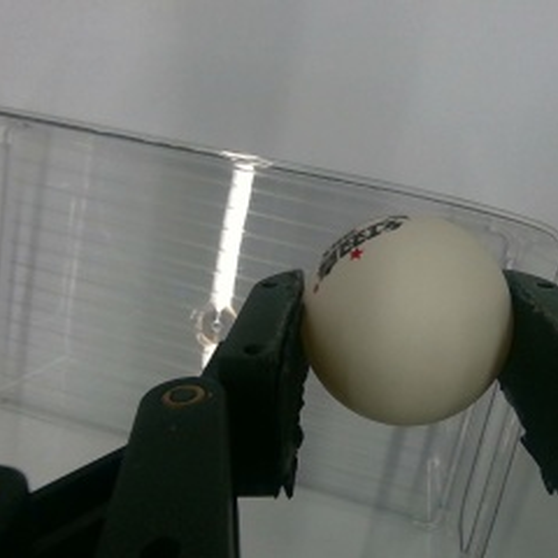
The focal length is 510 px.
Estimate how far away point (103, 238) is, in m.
0.247
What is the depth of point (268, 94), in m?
0.225
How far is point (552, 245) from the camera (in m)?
0.218
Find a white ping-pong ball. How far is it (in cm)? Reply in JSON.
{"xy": [408, 319], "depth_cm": 8.2}
